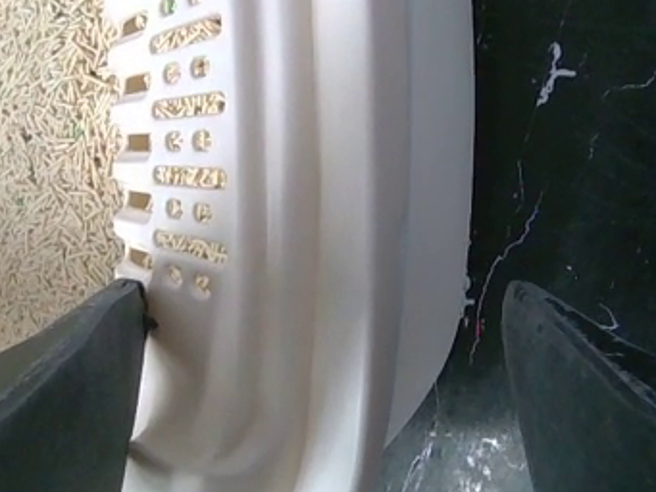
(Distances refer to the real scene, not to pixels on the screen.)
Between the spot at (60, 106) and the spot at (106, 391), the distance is 20 centimetres.
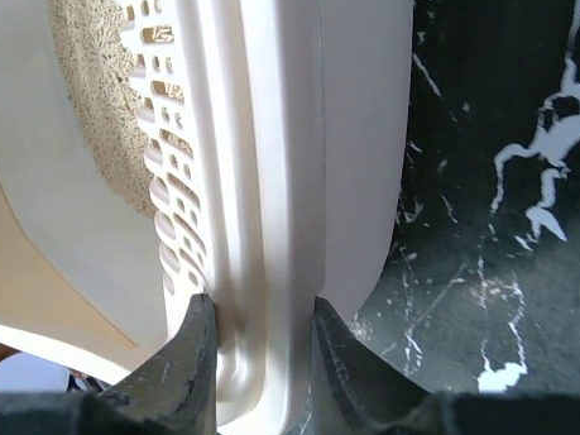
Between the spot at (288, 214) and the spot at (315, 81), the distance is 3 centimetres.
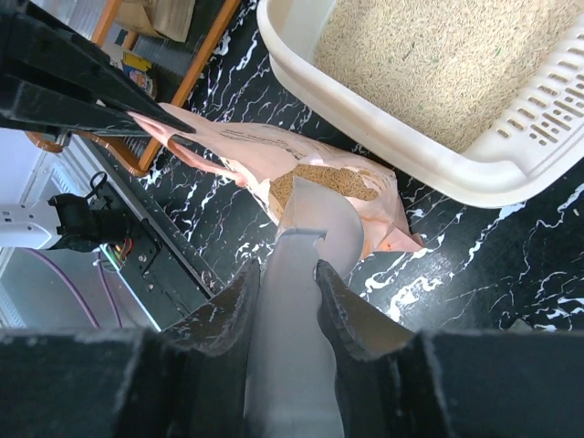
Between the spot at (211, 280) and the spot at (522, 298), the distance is 45 centimetres.
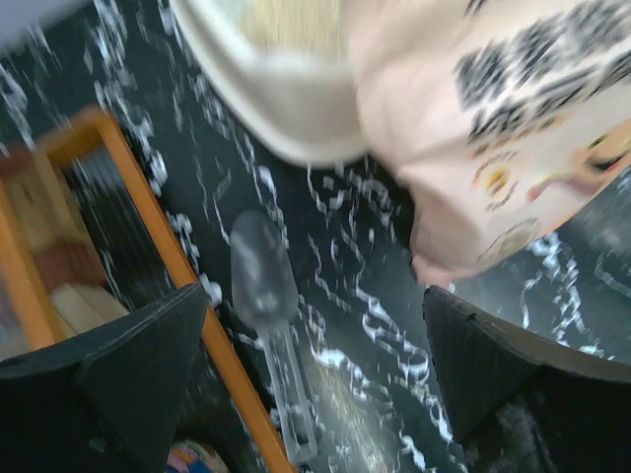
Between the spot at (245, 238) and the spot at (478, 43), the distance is 28 centimetres.
